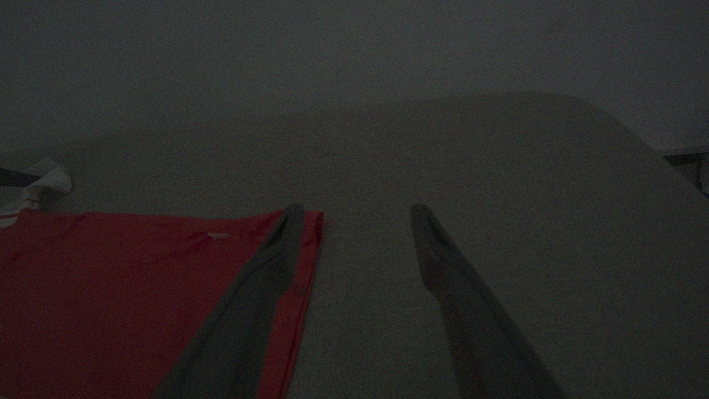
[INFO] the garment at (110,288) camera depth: 18.6 centimeters
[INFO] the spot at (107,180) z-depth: 28.3 centimeters
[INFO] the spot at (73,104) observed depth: 50.3 centimeters
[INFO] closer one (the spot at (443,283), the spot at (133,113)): the spot at (443,283)
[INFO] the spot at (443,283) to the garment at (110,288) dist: 23.1 centimeters
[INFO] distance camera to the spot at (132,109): 51.4 centimeters
